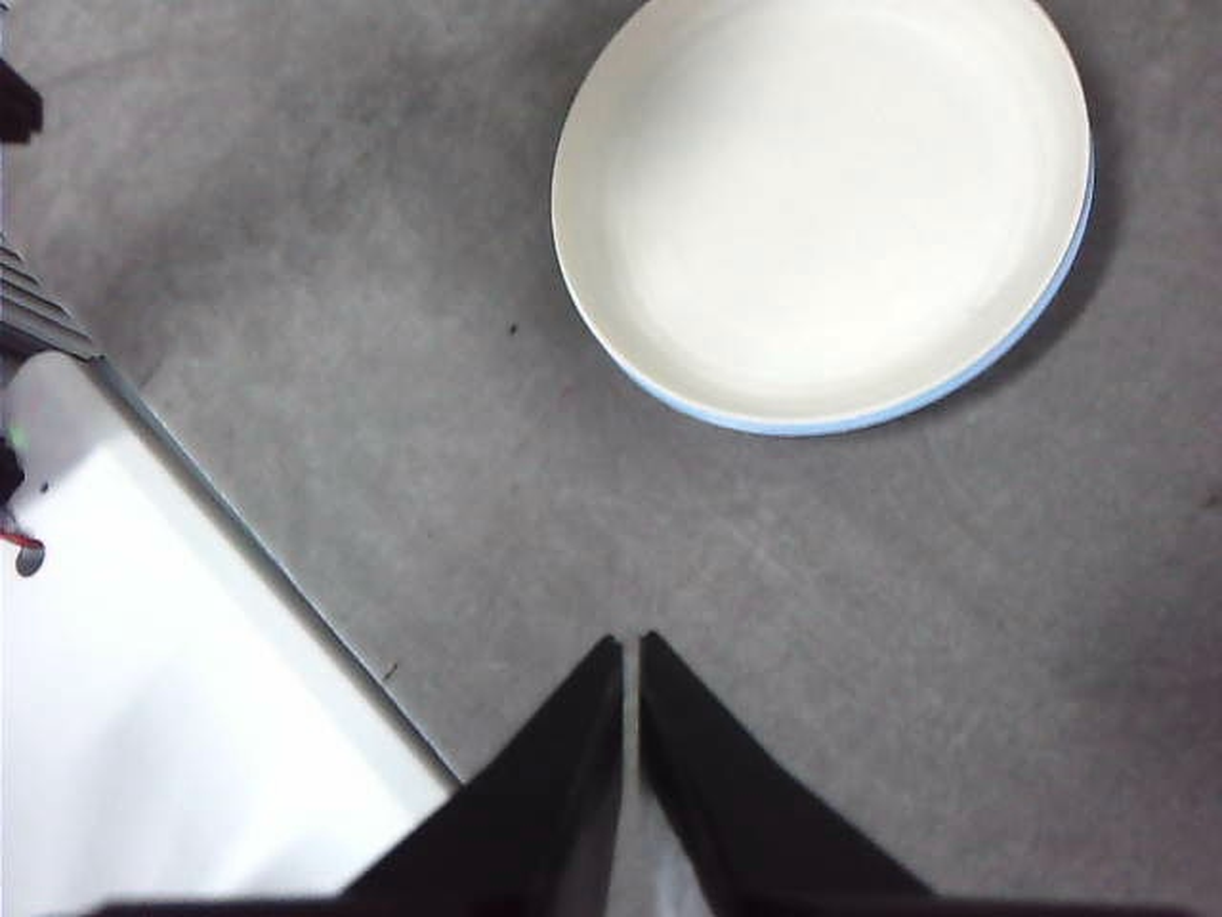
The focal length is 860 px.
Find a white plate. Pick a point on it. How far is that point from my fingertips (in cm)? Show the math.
Where the fingertips would meet: pixel (633, 662), depth ≈ 12.3 cm
White plate: pixel (827, 190), depth ≈ 35.3 cm
Ahead = object depth − fingertip depth = 35.3 − 12.3 = 23.0 cm
Right of the fingertips ≈ 8.1 cm
Down from the fingertips ≈ -13.8 cm
Straight-line distance = √(ahead² + right² + down²) = √(23.0² + 8.1² + (-13.8)²) = 28.0 cm
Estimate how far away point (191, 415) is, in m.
0.439
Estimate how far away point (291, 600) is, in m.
0.391
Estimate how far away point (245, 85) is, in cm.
49.3
